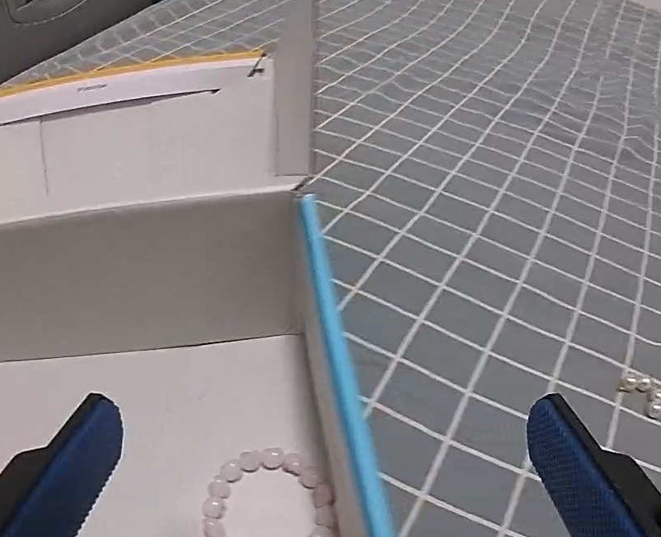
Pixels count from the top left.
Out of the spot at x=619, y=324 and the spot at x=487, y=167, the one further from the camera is the spot at x=487, y=167.
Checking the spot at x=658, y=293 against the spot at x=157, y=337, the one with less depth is the spot at x=157, y=337.
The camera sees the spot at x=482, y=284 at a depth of 36.4 centimetres.
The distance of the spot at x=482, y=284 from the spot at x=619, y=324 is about 11.5 centimetres.
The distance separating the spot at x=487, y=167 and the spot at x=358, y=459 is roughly 39.0 centimetres.
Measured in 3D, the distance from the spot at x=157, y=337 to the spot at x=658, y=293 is 39.4 centimetres.
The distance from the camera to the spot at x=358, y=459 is 15.5 centimetres.
